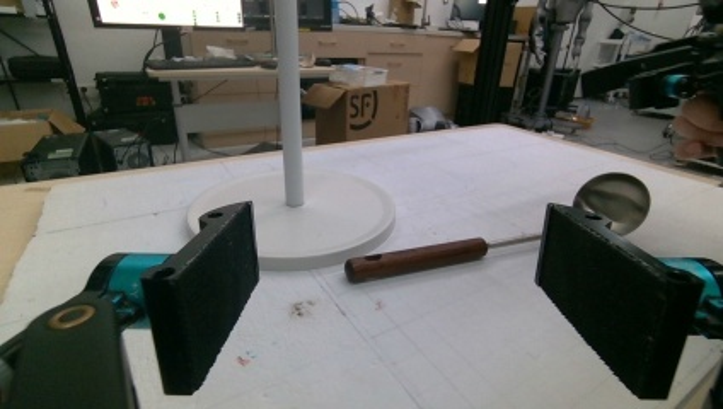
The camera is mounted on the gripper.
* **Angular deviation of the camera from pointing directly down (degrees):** 65°
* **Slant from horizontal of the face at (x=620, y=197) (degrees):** 70°
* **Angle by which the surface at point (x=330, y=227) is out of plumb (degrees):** 90°
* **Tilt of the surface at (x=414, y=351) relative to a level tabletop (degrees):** 0°
